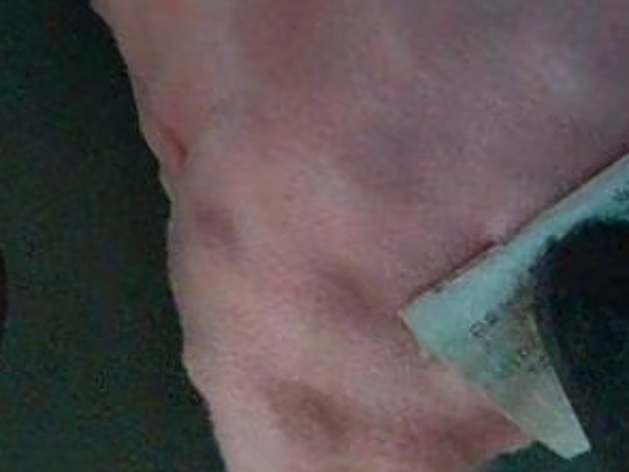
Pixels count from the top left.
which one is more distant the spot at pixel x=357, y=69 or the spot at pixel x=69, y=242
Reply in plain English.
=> Out of the spot at pixel x=357, y=69 and the spot at pixel x=69, y=242, the one further from the camera is the spot at pixel x=69, y=242.
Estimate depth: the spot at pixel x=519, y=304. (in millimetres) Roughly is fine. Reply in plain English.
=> The spot at pixel x=519, y=304 lies at roughly 118 mm from the camera.
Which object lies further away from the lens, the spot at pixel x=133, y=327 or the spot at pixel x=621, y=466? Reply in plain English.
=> Of the spot at pixel x=133, y=327 and the spot at pixel x=621, y=466, the more remote from the camera is the spot at pixel x=133, y=327.
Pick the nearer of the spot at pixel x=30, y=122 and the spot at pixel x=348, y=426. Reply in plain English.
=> Of the two, the spot at pixel x=30, y=122 and the spot at pixel x=348, y=426, the one nearest the camera is the spot at pixel x=348, y=426.
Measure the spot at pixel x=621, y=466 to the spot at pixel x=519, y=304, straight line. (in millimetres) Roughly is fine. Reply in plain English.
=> The actual distance between the spot at pixel x=621, y=466 and the spot at pixel x=519, y=304 is close to 32 mm.
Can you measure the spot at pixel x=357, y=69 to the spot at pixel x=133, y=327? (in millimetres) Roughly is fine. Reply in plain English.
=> A string stretched from the spot at pixel x=357, y=69 to the spot at pixel x=133, y=327 would measure 93 mm.
